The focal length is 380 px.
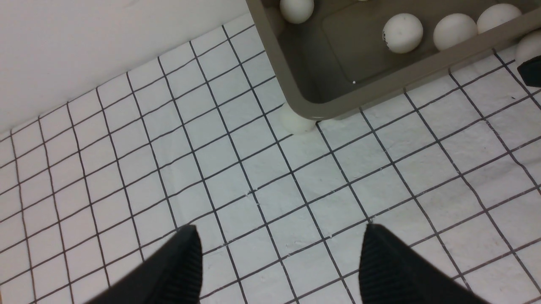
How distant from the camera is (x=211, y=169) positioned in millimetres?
434

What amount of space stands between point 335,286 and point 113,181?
0.288m

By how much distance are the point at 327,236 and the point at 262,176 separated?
0.095 m

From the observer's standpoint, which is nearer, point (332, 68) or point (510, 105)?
point (510, 105)

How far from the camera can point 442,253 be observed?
0.344 meters

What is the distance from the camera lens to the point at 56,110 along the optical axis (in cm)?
52.6

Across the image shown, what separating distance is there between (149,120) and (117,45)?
0.099 meters

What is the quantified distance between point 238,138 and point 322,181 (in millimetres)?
112

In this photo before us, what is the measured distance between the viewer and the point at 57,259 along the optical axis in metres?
0.449

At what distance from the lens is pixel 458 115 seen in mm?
379

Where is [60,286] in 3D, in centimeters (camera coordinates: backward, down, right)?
(-43.7, 14.8, -24.2)

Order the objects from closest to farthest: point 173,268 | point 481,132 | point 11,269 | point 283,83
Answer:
point 173,268 < point 283,83 < point 481,132 < point 11,269

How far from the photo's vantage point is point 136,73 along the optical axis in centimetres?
50.9

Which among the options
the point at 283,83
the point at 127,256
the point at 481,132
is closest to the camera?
the point at 283,83

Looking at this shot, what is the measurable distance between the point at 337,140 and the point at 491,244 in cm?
16.9

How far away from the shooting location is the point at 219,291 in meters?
0.387

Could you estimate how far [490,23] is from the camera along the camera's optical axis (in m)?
0.361

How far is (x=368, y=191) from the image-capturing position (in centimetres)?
37.9

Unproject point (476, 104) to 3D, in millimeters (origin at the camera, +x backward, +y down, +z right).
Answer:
(-378, -52, 201)

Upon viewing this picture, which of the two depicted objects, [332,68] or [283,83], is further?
[332,68]

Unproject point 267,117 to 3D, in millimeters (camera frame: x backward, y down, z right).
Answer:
(-436, -46, -5)

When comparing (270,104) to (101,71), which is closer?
(270,104)

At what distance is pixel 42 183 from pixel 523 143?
54.7cm
